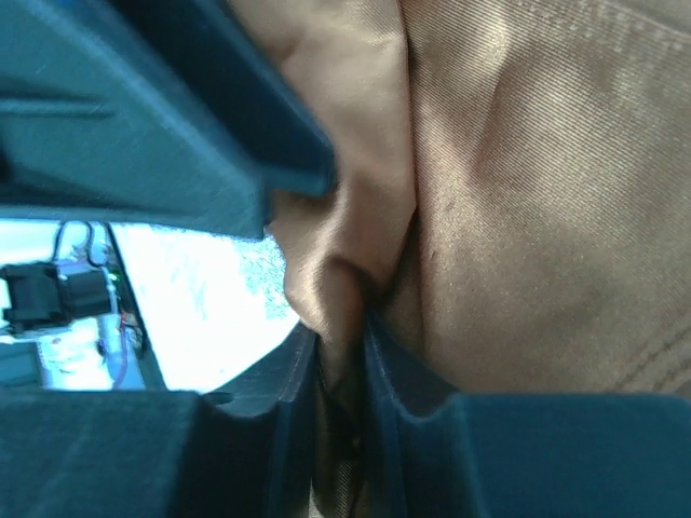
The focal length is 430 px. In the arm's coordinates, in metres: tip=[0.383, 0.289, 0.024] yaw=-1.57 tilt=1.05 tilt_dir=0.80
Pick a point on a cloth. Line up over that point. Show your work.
Cloth: pixel (507, 210)
Spot straight below the gripper: (365, 312)
Offset right in the picture ≈ 0.055 m
Offset up in the picture ≈ 0.041 m
Picture right, in the arm's axes = (cos(yaw), sin(yaw)) = (cos(-1.57), sin(-1.57)) = (0.001, -1.000)
Picture up, in the arm's axes = (-sin(yaw), cos(yaw)) = (1.000, 0.001)
Move = offset right * picture right + offset up * picture up = 0.055 * (0.001, -1.000) + 0.041 * (1.000, 0.001) = (0.041, -0.055) m
Target = tip + move = (0.383, 0.289) + (0.041, -0.055) = (0.424, 0.234) m
Distance to move = sqrt(0.041^2 + (-0.055)^2) = 0.069 m
Lined up already (within 0.02 m)? 0.069 >= 0.02, so no
